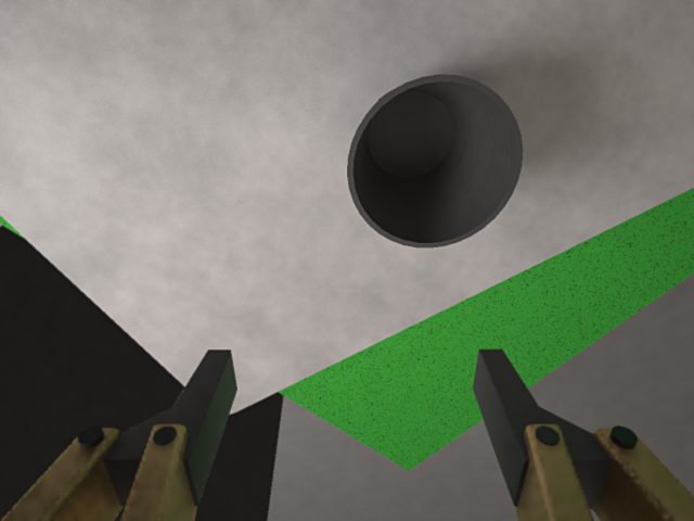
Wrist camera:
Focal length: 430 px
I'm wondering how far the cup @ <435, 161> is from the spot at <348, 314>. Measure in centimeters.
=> 13.9 centimeters.
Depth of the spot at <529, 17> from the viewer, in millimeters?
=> 255 millimeters.
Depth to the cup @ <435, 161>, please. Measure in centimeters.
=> 29.0 centimeters.
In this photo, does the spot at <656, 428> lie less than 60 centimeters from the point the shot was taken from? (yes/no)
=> No.
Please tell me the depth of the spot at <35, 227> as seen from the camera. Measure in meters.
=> 0.308 meters.
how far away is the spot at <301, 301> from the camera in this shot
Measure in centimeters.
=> 34.4 centimeters.
